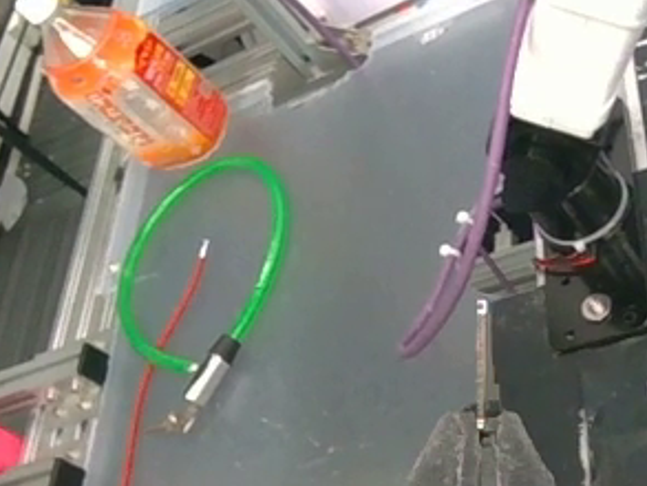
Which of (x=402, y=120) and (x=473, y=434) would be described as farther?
(x=402, y=120)

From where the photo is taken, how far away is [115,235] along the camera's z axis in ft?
3.21

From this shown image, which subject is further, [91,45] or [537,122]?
[91,45]

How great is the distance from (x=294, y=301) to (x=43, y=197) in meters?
2.14

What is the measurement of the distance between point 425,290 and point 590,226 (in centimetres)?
14.7

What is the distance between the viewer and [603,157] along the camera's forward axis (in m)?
0.59

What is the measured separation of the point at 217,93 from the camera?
3.326ft

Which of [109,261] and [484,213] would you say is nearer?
[484,213]

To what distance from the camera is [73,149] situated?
2.79m

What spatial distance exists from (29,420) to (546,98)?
23.63 inches

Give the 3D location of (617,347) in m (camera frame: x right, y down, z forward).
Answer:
(0.182, 0.065, 0.572)

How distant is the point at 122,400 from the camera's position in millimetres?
840

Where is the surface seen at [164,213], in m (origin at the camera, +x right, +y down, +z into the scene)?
(-0.145, -0.027, 0.947)

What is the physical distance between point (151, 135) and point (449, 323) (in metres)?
0.39

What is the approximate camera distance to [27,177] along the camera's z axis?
284.9cm

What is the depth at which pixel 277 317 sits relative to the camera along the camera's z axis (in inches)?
30.76

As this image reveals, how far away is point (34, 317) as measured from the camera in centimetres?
248.9
